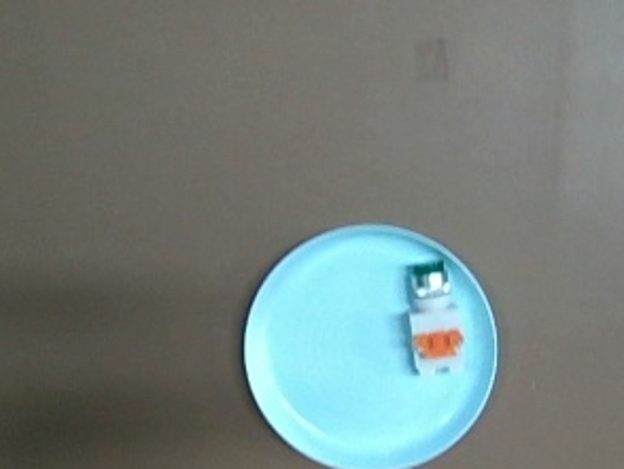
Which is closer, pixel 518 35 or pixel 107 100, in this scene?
pixel 518 35

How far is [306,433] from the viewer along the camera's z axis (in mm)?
617

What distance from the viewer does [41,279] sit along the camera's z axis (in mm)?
637

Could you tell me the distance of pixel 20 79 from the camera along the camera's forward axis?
0.624 metres

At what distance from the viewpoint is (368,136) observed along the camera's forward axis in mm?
600

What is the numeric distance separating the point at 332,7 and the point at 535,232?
218 millimetres

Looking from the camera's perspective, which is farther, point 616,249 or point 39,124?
point 39,124

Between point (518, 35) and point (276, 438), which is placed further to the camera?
point (276, 438)

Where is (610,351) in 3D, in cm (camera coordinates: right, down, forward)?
(22.5, 8.8, 59.4)

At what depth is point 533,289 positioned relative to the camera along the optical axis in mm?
597

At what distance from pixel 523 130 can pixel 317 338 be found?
215 mm

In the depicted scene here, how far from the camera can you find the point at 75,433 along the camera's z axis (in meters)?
0.646

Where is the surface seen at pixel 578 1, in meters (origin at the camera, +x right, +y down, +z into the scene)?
(0.190, -0.166, 0.575)

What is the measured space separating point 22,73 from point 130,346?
0.694ft

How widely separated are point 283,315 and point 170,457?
0.469ft

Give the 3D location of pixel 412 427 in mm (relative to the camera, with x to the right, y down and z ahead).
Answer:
(77, 147, 614)

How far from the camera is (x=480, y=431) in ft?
2.004

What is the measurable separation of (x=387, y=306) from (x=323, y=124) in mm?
141

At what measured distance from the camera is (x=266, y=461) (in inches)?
24.85

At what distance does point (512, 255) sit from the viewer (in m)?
0.596
